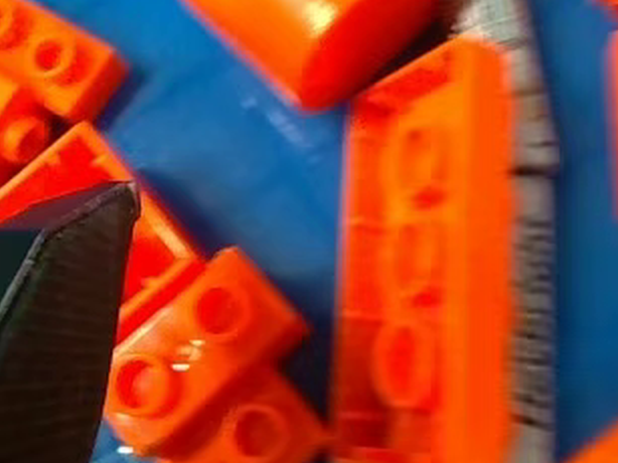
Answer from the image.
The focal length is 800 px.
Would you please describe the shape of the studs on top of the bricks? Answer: The studs are round, like short cylinders.
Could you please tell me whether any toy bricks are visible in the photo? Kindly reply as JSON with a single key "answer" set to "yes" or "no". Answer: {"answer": "yes"}
Find out if the long orange plastic brick seen at (431, 268) is farther than 30 cm from the camera
(Y/N) Answer: N
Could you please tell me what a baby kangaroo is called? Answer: A joey.
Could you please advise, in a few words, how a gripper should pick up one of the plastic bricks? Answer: Grip it gently by opposite sides.
What's the depth to the spot at pixel (614, 361)? (Unit: centimetres) Digits only. Answer: 12.7
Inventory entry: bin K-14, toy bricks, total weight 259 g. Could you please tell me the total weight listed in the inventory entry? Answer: The listed total weight is 259 g.
